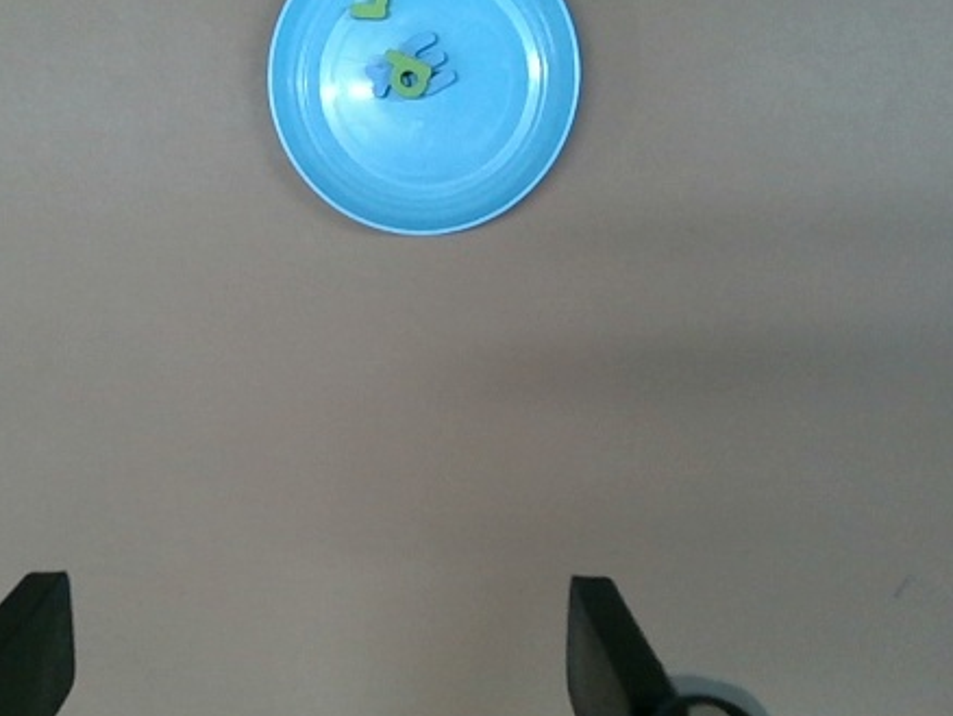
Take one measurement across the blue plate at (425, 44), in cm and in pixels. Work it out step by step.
Actual size: about 19.8 cm
Edges: (284, 145), (564, 5)
Size in the image = sqrt((564 - 284)^2 + (145 - 5)^2) = 313 px
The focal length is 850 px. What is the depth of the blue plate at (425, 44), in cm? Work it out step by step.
Distance = focal length * actual size / size in the image = 850 * 19.8 / 313 = 53.8 cm
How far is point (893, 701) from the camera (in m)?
0.623
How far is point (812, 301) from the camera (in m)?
0.574
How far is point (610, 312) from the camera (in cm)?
58.3
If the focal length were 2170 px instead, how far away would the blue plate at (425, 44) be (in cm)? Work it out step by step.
Distance = focal length * actual size / size in the image = 2170 * 19.8 / 313 = 137.3 cm
